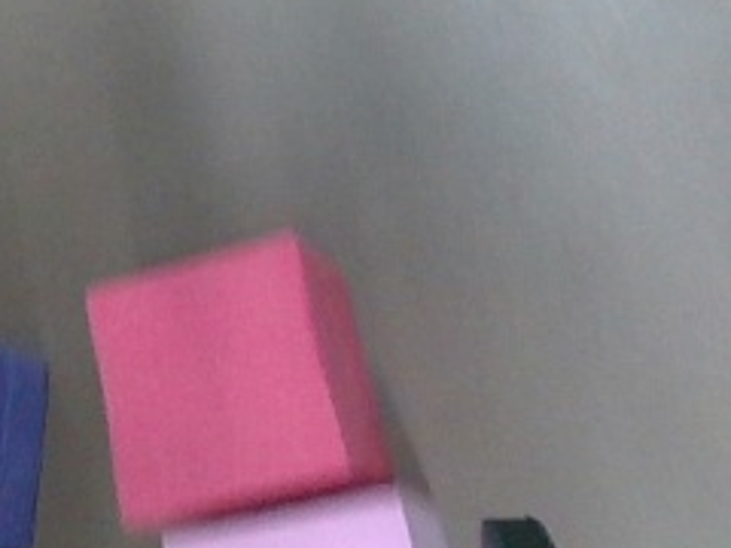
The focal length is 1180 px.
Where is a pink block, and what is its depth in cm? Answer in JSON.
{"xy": [239, 382], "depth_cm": 28.5}
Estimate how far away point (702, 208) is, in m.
0.326
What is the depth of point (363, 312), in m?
0.345
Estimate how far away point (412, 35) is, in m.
0.371
